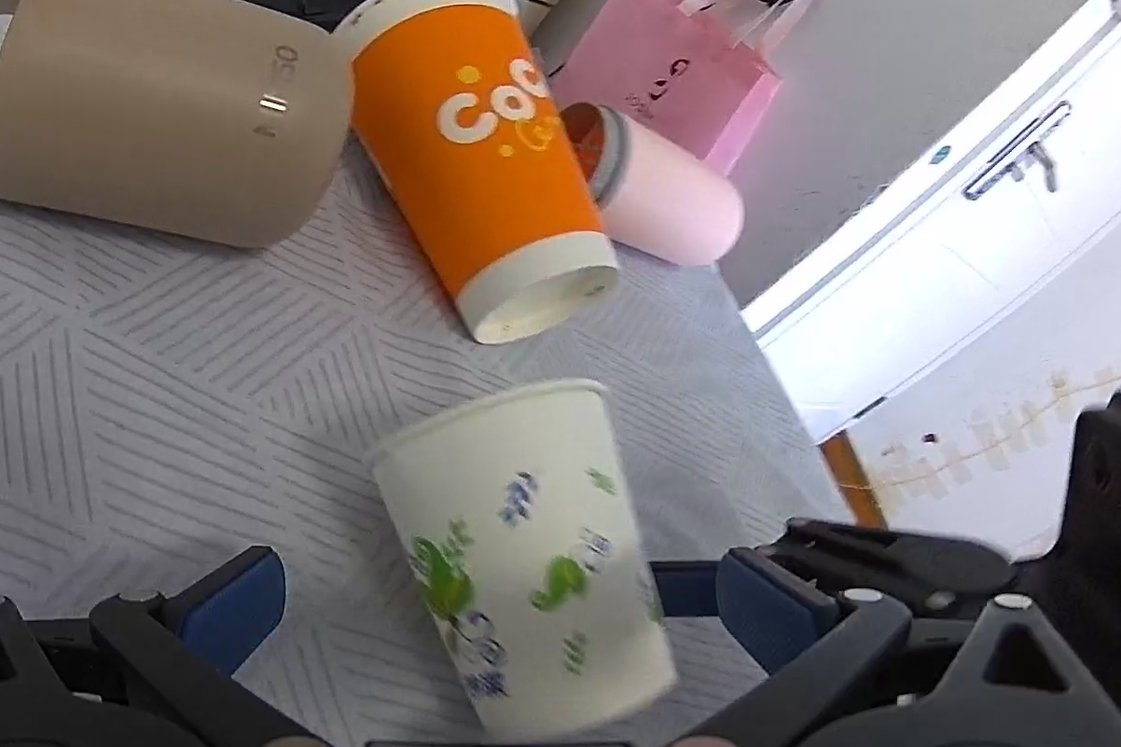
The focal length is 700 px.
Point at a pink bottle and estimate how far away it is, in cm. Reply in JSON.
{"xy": [665, 204], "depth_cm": 33.4}
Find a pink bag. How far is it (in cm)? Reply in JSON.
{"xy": [660, 57], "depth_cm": 90.5}
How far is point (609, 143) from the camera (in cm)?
30.4
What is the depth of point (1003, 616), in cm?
7.6
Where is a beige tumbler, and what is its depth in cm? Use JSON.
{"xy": [142, 99], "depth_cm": 15.0}
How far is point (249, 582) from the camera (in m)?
0.126
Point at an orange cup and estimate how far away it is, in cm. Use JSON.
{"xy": [458, 124], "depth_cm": 23.0}
